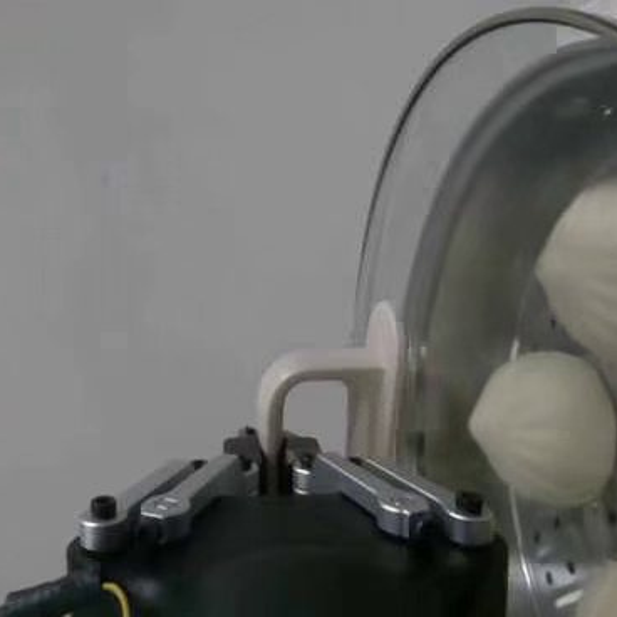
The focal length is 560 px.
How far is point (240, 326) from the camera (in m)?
0.514
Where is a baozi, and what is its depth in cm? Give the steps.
Position in the image: (542, 421)
Edge pixels: (543, 352), (543, 502)
Apparent size = 502 - 352 = 150 px
Actual size ~ 7.7 cm
Depth = focal length * actual size / apparent size = 560 * 7.7 / 150 = 28.7 cm
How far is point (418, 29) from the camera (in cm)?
48.4
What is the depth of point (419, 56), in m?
0.486
